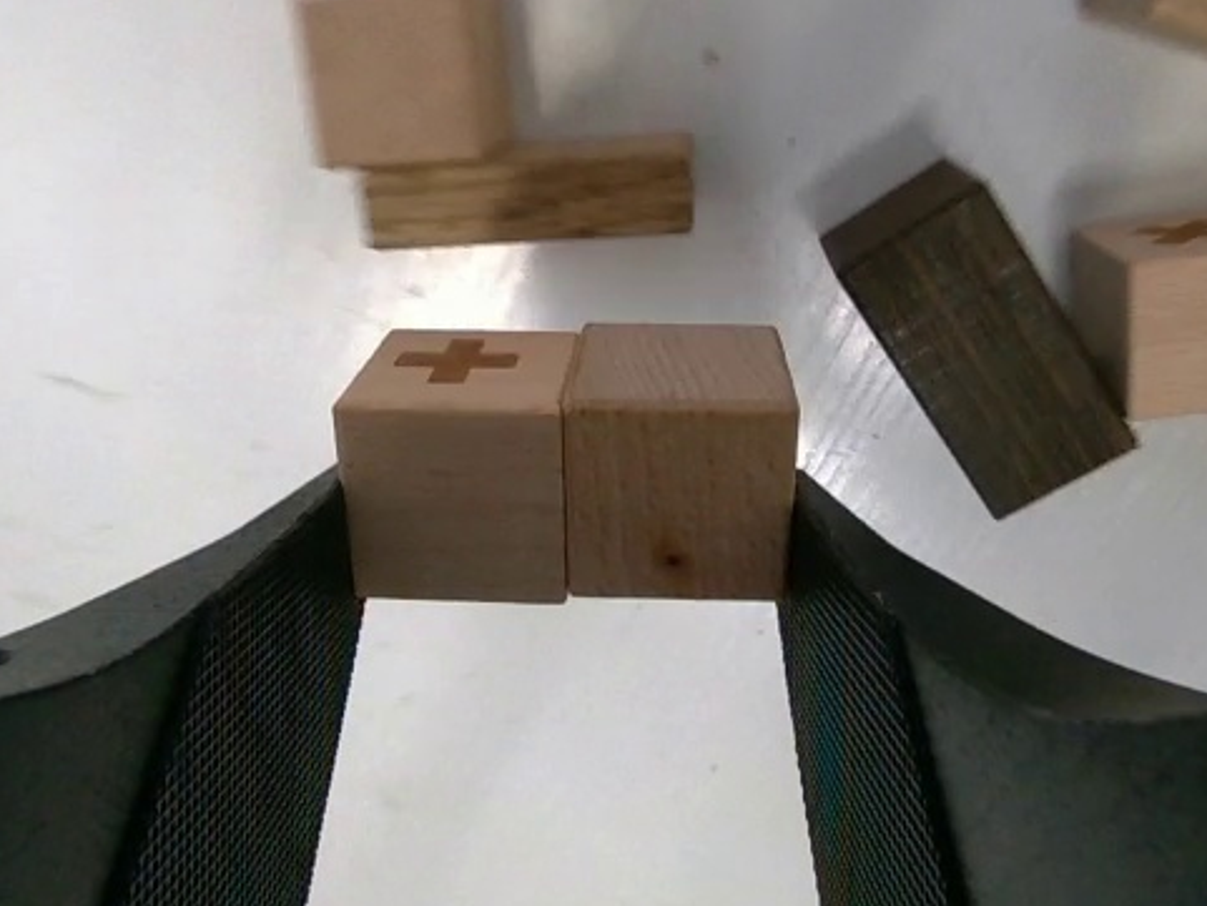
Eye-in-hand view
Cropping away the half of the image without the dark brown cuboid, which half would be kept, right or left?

right

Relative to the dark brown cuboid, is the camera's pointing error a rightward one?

no

